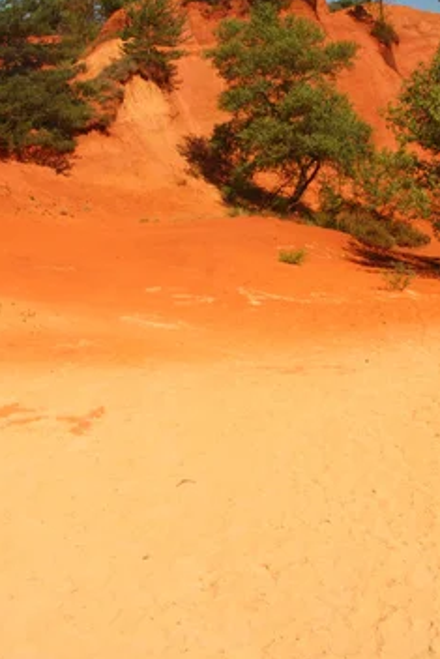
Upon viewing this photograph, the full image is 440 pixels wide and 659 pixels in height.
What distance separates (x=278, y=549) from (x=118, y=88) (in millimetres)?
24498

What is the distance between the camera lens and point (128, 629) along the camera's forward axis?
431 centimetres

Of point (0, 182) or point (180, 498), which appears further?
point (0, 182)

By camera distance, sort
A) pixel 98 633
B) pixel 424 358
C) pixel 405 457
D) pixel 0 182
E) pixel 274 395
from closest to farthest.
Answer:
pixel 98 633
pixel 405 457
pixel 274 395
pixel 424 358
pixel 0 182

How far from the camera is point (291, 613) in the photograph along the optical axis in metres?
4.44

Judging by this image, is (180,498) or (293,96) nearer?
(180,498)

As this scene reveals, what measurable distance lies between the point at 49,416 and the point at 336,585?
325 centimetres

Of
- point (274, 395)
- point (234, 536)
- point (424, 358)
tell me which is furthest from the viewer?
point (424, 358)

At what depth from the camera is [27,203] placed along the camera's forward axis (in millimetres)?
22189

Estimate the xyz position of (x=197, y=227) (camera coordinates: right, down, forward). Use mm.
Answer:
(-550, -2502, 20085)

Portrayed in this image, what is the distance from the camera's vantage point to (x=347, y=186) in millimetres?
27411

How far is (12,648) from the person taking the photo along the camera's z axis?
4.15 m

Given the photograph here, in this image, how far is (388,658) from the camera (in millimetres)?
4066

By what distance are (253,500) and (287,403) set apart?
1941 mm

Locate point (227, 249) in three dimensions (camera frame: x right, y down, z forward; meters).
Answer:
(0.15, -1.63, 16.77)

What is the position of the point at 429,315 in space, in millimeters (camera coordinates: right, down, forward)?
(3086, -212, 12129)

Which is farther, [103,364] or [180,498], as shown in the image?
[103,364]

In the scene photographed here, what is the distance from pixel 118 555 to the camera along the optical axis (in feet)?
16.3

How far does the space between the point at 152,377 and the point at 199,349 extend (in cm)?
174

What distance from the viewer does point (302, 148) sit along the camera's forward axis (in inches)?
931

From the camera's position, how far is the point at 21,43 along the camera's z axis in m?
24.8

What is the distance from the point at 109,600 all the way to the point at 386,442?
2.83 m

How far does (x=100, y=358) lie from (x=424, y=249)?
55.8 feet
